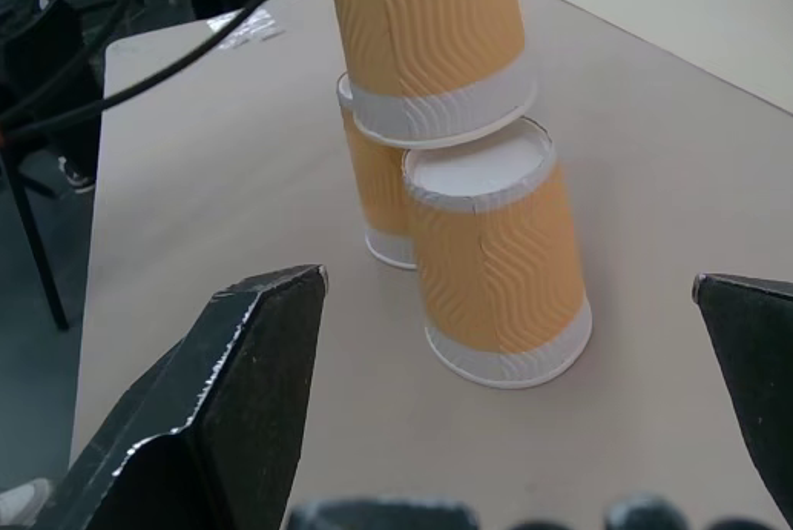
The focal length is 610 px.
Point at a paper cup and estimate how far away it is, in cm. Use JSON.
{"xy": [508, 311], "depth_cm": 20.9}
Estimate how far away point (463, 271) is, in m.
0.20
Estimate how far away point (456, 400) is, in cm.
23.3
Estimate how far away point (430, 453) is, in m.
0.22
